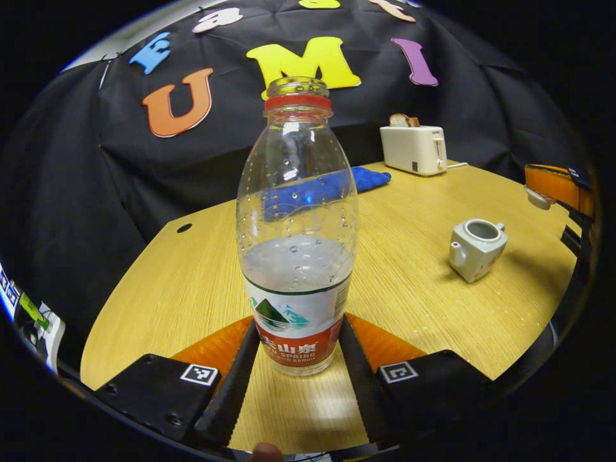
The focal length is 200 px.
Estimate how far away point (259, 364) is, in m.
0.154
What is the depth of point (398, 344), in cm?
9.0
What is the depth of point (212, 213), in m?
0.607
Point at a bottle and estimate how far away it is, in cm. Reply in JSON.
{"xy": [297, 231], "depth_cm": 8.6}
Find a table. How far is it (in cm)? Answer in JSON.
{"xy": [424, 301], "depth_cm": 18.0}
